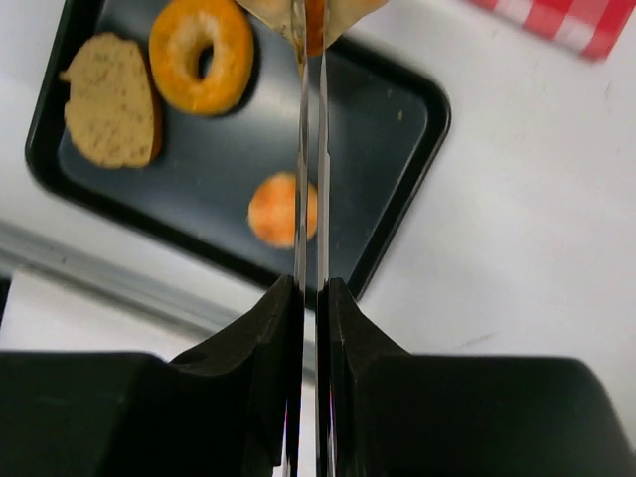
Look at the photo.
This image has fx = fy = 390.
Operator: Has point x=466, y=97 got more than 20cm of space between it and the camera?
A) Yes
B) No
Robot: A)
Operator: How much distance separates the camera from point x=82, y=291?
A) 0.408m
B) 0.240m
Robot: A)
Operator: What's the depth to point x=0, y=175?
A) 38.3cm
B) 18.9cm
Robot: A)
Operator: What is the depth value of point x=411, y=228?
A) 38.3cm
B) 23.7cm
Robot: A)
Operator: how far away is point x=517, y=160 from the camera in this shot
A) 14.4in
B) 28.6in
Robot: A)
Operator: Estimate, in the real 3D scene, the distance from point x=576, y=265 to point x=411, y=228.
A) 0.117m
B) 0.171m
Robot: B)
